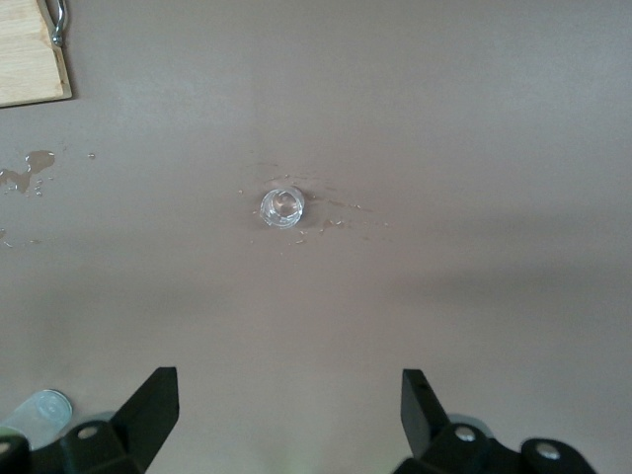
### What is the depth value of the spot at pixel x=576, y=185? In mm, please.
around 485mm

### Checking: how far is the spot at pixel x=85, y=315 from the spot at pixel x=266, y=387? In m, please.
around 0.296m

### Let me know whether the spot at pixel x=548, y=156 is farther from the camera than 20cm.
yes

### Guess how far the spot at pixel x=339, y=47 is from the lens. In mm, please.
around 463mm

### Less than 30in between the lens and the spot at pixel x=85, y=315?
yes

